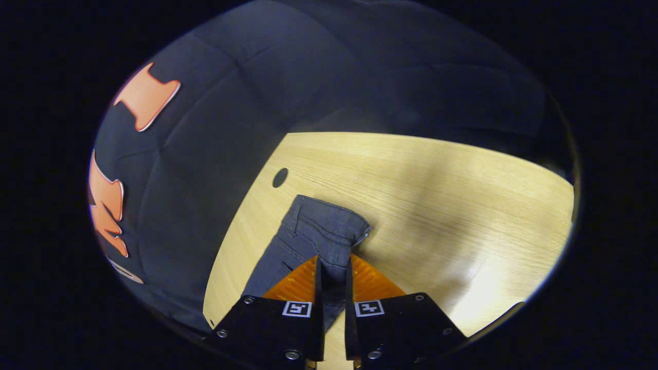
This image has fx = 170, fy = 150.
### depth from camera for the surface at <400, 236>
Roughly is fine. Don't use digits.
Fifteen centimetres.

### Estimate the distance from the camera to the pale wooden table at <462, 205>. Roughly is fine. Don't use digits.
Twelve centimetres.

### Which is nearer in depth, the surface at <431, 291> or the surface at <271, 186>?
The surface at <431, 291>.

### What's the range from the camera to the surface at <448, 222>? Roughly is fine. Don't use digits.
Twelve centimetres.

